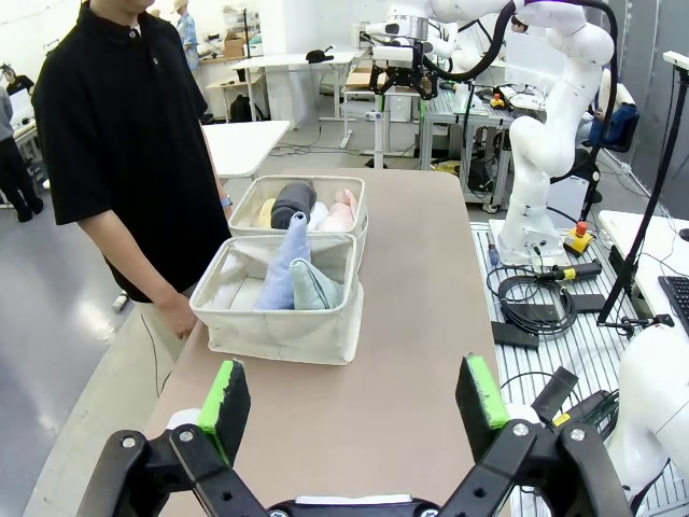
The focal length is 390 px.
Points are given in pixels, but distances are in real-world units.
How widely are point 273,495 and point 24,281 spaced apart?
294.5 centimetres

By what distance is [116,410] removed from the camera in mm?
1521

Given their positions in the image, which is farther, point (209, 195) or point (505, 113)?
point (505, 113)

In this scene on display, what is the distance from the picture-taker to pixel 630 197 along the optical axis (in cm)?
294.4

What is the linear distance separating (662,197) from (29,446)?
5024 mm

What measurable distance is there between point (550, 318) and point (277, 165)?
3.341 metres

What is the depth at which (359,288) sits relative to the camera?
807mm

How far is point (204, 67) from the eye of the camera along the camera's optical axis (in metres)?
4.050

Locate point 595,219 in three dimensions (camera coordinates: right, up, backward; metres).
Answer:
(2.027, 0.352, -2.649)

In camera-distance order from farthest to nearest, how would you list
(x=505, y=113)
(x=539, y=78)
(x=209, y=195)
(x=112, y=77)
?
(x=539, y=78)
(x=505, y=113)
(x=209, y=195)
(x=112, y=77)

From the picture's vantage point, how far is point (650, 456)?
36.5 centimetres

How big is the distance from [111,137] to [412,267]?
2.283 ft

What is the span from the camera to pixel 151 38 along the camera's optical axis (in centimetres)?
63.0

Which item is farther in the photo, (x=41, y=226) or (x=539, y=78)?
(x=41, y=226)

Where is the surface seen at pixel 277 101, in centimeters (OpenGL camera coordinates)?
(-71.6, 177.5, -400.3)

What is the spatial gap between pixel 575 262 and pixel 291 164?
125.58 inches

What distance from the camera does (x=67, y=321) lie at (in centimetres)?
196.9

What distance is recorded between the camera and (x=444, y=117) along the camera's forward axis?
2.168m

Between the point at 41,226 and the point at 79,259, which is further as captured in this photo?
the point at 41,226

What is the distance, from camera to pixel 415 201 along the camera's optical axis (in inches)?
43.45

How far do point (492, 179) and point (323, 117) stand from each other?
2753 mm

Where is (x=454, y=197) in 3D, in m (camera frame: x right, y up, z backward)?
(0.337, 0.196, -1.124)

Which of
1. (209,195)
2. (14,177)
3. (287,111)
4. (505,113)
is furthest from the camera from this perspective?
(287,111)
